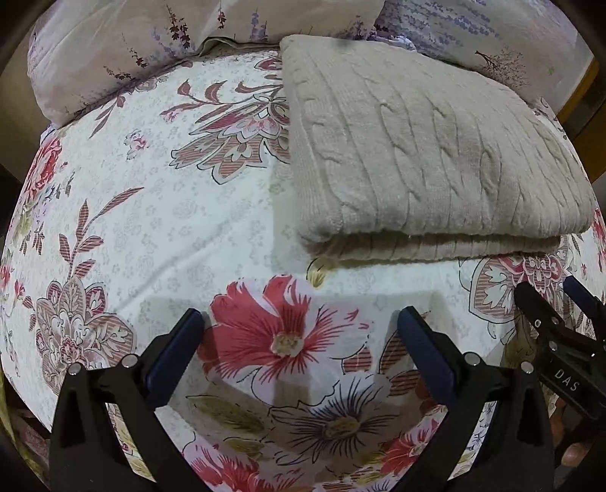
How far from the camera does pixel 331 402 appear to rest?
99mm

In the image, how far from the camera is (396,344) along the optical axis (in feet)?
0.35

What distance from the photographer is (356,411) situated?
9.7 centimetres

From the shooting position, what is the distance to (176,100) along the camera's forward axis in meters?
0.17

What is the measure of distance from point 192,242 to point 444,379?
139 mm

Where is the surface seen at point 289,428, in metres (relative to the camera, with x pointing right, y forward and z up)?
(-0.007, 0.093, -0.092)

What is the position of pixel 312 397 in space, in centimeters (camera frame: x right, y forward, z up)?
(0.5, 10.0, -7.4)

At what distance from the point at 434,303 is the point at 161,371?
0.447 ft

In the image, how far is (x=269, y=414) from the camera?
9.6 cm

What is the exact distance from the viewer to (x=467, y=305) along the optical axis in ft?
0.38

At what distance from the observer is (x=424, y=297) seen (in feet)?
0.38

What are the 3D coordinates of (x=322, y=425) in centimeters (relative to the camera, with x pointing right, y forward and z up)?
(1.1, 9.4, -9.0)

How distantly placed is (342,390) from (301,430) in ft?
0.10

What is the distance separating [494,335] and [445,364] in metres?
0.09

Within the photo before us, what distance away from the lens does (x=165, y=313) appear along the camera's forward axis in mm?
111

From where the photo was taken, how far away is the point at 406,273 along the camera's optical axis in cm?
12.0

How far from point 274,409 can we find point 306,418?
17mm

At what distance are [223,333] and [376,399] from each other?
8.7 cm
